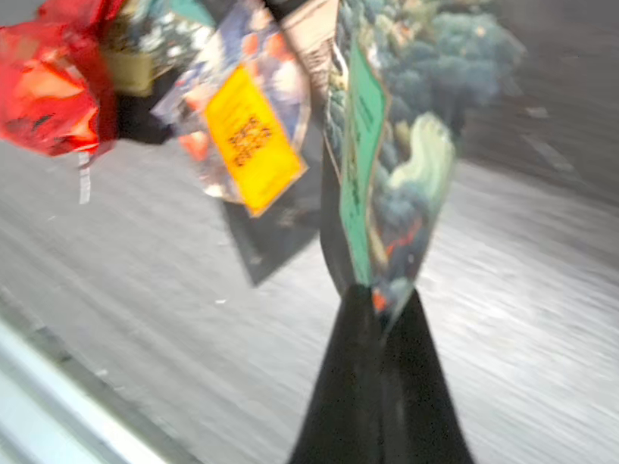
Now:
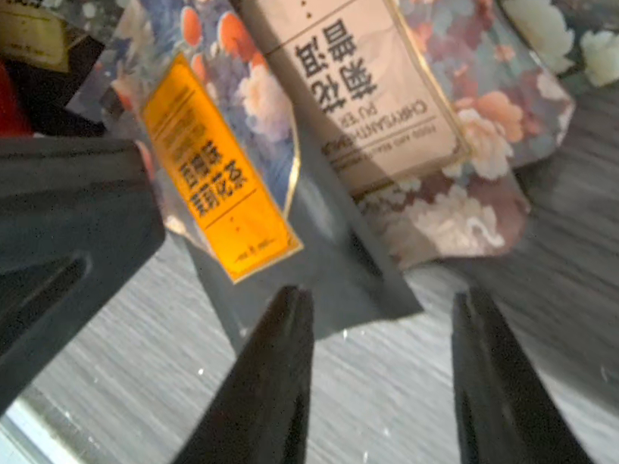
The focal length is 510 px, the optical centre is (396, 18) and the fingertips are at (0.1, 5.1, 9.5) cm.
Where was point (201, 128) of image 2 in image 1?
[249, 106]
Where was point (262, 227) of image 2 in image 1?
[280, 164]
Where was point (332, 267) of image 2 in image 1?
[320, 181]
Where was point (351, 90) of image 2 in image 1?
[336, 73]
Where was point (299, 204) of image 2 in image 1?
[306, 141]
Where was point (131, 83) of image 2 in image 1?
[202, 90]
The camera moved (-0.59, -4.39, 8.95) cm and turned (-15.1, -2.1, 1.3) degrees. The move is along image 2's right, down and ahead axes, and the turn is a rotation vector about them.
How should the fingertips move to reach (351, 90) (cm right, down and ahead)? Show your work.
Match in image 1: (336, 73)
Lens distortion: small
With the camera's turn undone = (336, 73) rotated by (15.1, 2.1, -1.3) degrees = (354, -61)
Parallax in y = -61 - 90 = -151 px
Pixels from centre = -61 - 18 = -79 px
Depth = (focal length * move down - pixels from centre * move ahead) / parallax = (510 * (-4.39) - (-79) * 8.95) / (-151) = (-2238.9 - (-707.05)) / (-151) = -1531.85 / (-151) = 10.1 cm
Right of the camera = (x - centre x) * depth / focal length = (351 - 396) * 10.1 / 510 = -0.9 cm
Down from the camera = (y - centre y) * depth / focal length = (90 - 18) * 10.1 / 510 = 1.4 cm
Offset = (right, down, depth) - fingertips = (-0.9, 1.4, 10.1) - (0.1, 5.1, 9.5) = (-1.0, -3.7, 0.6) cm
Between the fingers? no
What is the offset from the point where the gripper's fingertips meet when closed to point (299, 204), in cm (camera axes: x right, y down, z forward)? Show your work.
Match in image 1: (306, 141)
Lens distortion: small
With the camera's turn undone = (306, 141) rotated by (15.1, 2.1, -1.3) degrees = (329, 6)
Parallax in y = 6 - 204 = -198 px
Pixels from centre = 6 - 18 = -12 px
Depth = (focal length * move down - pixels from centre * move ahead) / parallax = (510 * (-4.39) - (-12) * 8.95) / (-198) = (-2238.9 - (-107.4)) / (-198) = -2131.5 / (-198) = 10.8 cm
Right of the camera ≈ -2.1 cm
Down from the camera ≈ 3.7 cm
Offset = (right, down, depth) - fingertips = (-2.1, 3.7, 10.8) - (0.1, 5.1, 9.5) = (-2.2, -1.4, 1.3) cm
Between the fingers? no
